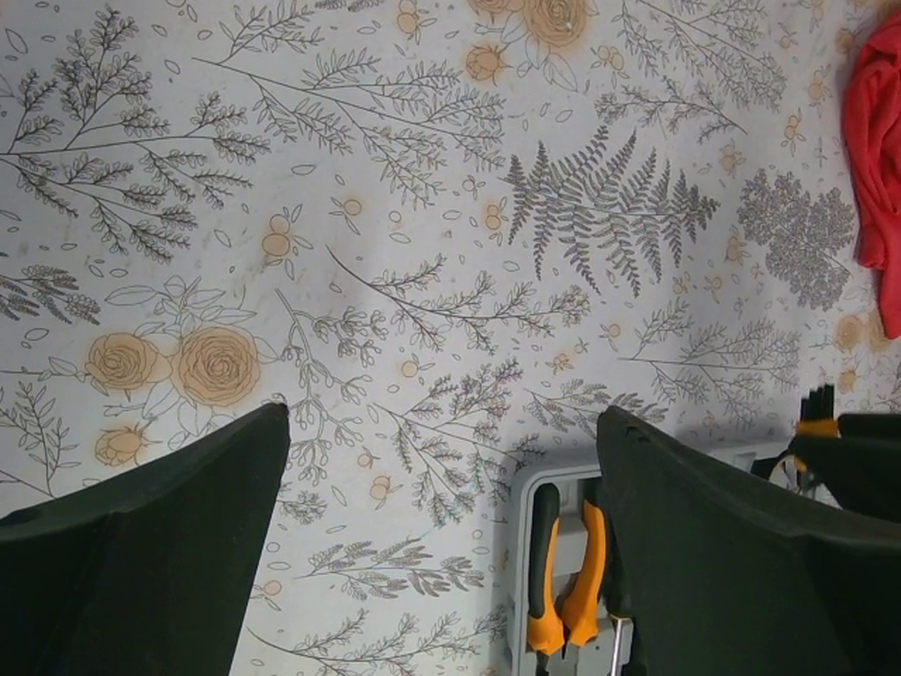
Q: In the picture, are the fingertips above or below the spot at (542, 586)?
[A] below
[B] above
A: [B]
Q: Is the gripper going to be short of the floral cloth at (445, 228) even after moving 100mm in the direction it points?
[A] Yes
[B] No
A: [A]
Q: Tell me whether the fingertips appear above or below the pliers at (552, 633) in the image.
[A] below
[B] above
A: [B]
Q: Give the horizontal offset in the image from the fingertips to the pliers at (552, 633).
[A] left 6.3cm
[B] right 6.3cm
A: [B]
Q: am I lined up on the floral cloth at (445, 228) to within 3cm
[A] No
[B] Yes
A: [A]
